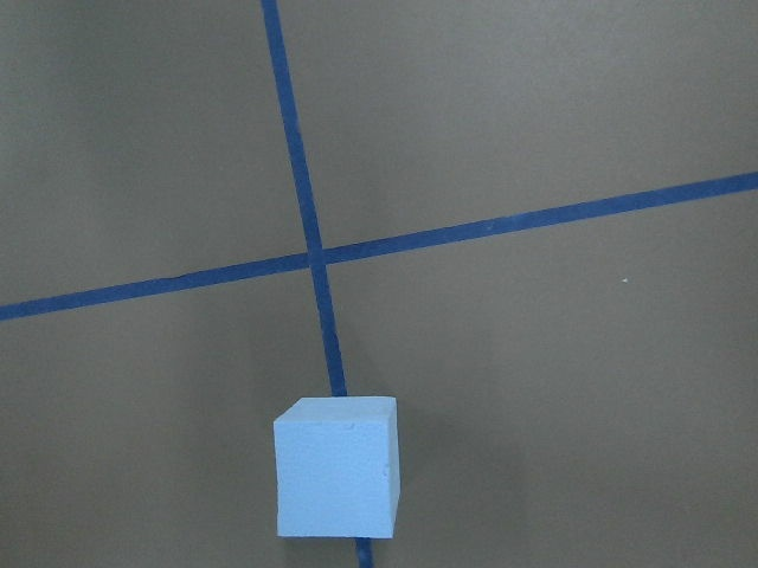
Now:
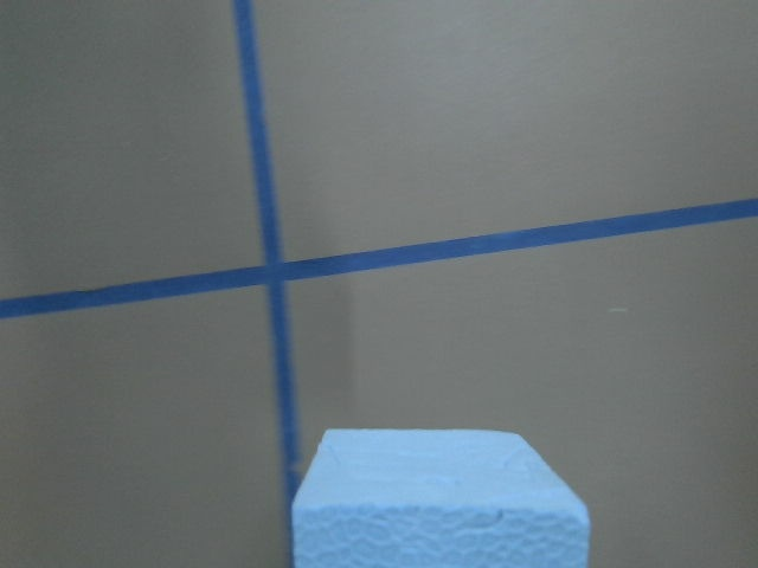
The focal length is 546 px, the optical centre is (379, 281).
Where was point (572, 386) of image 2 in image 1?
[579, 350]
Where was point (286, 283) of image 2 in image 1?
[326, 266]
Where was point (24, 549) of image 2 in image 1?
[134, 481]
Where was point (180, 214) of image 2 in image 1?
[239, 213]
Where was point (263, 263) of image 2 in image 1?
[306, 250]
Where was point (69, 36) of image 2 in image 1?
[146, 71]
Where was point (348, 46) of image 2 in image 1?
[371, 59]
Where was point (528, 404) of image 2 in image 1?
[539, 366]
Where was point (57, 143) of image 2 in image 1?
[142, 160]
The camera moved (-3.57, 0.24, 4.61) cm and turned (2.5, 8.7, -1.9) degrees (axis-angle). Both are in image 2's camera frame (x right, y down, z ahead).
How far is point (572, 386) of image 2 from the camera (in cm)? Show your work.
In image 1: (579, 350)
Lens distortion: small
With the camera's turn undone = (579, 350) rotated by (-2.5, -8.7, 1.9) degrees = (488, 376)
Disparity in x = 488 - 572 = -84 px
Pixels from centre = 488 - 379 = 109 px
Depth = (focal length · move right - pixels from centre · move ahead) / disparity = (546 · (-3.57) - 109 · 4.61) / (-84) = (-1949.22 - 502.49) / (-84) = -2451.71 / (-84) = 29.2 cm
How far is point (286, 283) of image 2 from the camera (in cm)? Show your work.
In image 1: (326, 266)
Lens distortion: small
With the camera's turn undone = (326, 266) rotated by (-2.5, -8.7, 1.9) degrees = (241, 287)
Disparity in x = 241 - 286 = -45 px
Pixels from centre = 241 - 379 = -138 px
Depth = (focal length · move right - pixels from centre · move ahead) / disparity = (546 · (-3.57) - (-138) · 4.61) / (-45) = (-1949.22 - (-636.18)) / (-45) = -1313.04 / (-45) = 29.2 cm
